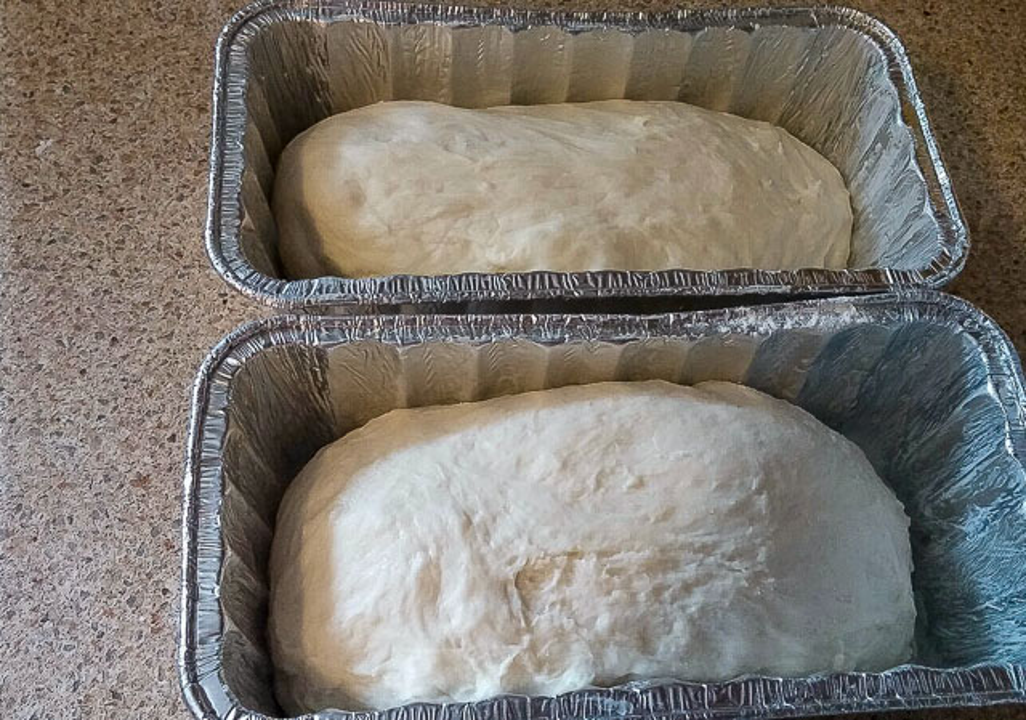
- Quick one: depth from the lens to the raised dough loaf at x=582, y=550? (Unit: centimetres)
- Approximately 39.9 centimetres
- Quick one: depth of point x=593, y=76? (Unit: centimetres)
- Approximately 50.9 centimetres
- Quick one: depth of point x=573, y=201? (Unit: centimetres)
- Approximately 46.9 centimetres
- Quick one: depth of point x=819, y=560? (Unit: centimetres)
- Approximately 40.9 centimetres
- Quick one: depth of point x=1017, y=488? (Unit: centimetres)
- Approximately 41.4 centimetres
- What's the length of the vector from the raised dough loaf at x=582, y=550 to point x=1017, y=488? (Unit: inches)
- Approximately 5.1 inches
